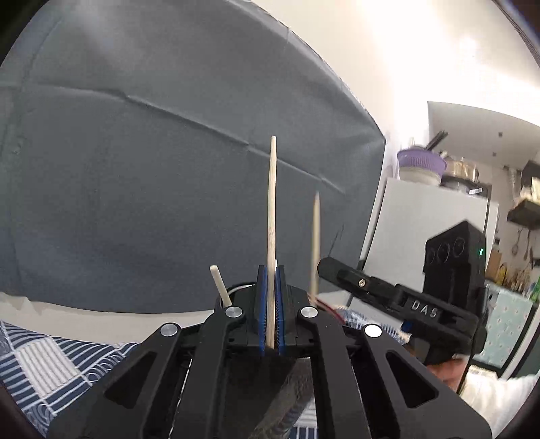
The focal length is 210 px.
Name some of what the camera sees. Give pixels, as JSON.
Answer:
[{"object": "striped cloth", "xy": [50, 364]}, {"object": "dark holder", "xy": [290, 388]}, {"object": "upright chopstick", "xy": [271, 216]}]

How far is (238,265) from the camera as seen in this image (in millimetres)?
377

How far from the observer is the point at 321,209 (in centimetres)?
50.1

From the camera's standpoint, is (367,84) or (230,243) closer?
(230,243)

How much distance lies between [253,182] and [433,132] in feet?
6.922

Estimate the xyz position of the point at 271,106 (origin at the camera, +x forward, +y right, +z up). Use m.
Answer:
(0.335, 0.003, 0.204)

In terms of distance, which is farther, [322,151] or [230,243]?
[322,151]

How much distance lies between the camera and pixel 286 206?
0.420 metres

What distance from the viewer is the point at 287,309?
81 millimetres

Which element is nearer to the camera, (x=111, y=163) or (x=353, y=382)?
(x=353, y=382)

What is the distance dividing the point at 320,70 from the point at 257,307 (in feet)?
1.679

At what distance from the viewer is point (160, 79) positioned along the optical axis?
0.679 feet

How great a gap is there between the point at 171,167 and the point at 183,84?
0.123 meters

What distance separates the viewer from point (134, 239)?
0.245m

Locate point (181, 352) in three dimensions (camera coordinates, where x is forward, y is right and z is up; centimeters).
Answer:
(6.2, -3.3, -5.0)

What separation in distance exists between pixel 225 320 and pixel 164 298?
285 mm

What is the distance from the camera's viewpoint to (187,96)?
24.1cm

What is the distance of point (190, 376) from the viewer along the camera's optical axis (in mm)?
46
